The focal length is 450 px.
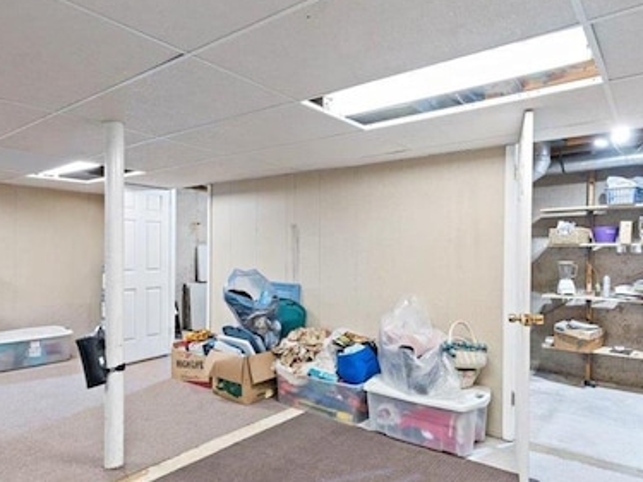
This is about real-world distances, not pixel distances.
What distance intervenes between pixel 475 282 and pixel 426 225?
60 centimetres

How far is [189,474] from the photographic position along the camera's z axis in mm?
2515

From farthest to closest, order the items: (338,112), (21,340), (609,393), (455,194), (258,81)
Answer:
(21,340) > (609,393) > (455,194) > (338,112) > (258,81)

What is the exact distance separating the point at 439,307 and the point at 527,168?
4.69 ft

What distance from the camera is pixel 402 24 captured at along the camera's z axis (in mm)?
1549

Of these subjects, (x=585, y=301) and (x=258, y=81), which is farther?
(x=585, y=301)

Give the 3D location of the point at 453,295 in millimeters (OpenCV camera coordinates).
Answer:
(1029, 436, 3408)

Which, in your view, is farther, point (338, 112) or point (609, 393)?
point (609, 393)

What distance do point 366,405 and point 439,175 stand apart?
6.14 ft

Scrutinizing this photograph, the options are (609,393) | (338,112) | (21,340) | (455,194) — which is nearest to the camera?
(338,112)

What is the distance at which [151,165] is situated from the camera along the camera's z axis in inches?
159

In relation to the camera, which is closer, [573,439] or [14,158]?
[573,439]

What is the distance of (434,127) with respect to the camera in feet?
8.93

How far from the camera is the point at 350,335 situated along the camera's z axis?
380cm

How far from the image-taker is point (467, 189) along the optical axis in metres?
3.37

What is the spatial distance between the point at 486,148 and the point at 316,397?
7.56ft

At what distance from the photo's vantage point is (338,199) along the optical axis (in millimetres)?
4100

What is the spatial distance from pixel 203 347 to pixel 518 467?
3007 mm

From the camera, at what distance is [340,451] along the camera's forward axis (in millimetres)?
2807

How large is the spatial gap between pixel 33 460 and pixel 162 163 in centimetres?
241

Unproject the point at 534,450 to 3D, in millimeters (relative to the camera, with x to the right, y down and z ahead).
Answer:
(1440, 1418, 2877)

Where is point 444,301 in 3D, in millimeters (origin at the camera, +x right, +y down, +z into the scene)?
(974, 481, 3446)

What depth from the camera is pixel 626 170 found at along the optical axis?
4326 mm
